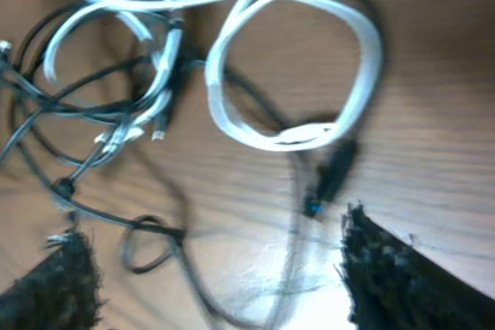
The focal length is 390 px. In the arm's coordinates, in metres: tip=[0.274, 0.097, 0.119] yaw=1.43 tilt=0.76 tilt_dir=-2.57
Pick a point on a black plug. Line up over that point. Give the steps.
Black plug: at (334, 172)
Going straight down, the gripper lands at: (338, 214)
Error right in the image ≈ -0.001 m
Error up in the image ≈ 0.022 m
Image right, in the arm's axes = (cos(yaw), sin(yaw)) = (cos(1.43), sin(1.43)) = (0.140, 0.990)
Image up, in the arm's axes = (-sin(yaw), cos(yaw)) = (-0.990, 0.140)
Move = error right × image right + error up × image up = -0.001 × (0.140, 0.990) + 0.022 × (-0.990, 0.140) = (-0.022, 0.002) m
New position = tip + move = (0.274, 0.097) + (-0.022, 0.002) = (0.252, 0.099) m
Length of the move = √((-0.022)² + 0.002²) = 0.022 m
Lined up before moving (within 0.02 m)? 0.022 ≥ 0.02, so no
